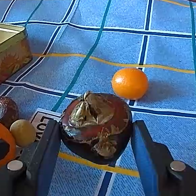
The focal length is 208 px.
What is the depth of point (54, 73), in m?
0.278
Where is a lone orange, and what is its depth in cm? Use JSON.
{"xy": [130, 84], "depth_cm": 22.0}
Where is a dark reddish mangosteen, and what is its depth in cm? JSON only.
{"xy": [97, 127], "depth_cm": 10.7}
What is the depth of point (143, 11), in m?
0.346
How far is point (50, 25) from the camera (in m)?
0.375
